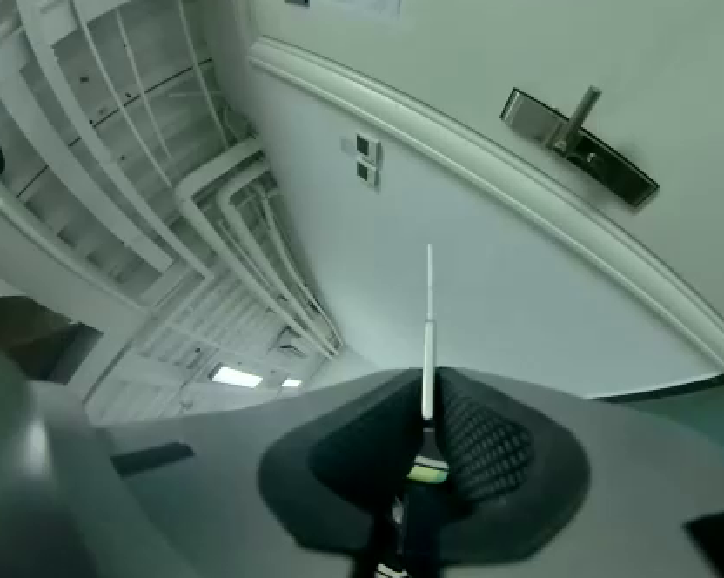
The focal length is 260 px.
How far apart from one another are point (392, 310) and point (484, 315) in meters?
0.85

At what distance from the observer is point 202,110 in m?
1.22

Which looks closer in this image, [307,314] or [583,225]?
[583,225]

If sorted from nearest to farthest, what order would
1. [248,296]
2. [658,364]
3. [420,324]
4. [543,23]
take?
1. [543,23]
2. [658,364]
3. [420,324]
4. [248,296]

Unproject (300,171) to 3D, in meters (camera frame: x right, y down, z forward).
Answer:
(-0.336, -0.583, 1.276)

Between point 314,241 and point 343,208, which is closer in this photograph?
point 343,208

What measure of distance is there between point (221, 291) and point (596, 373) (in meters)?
2.75

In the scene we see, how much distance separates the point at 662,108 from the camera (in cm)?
17.6

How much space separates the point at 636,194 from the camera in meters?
0.30

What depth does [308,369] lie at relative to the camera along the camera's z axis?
15.884 ft

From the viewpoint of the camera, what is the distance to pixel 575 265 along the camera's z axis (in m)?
0.56

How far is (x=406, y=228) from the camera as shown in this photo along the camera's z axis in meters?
1.01

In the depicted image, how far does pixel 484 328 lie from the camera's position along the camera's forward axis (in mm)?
1216

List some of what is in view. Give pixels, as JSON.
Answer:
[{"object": "key", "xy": [427, 322]}]

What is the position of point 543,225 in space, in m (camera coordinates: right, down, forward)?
(0.434, -0.143, 0.517)

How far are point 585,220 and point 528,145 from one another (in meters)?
0.23

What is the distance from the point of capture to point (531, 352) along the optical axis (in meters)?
1.09

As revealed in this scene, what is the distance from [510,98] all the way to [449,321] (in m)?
1.21
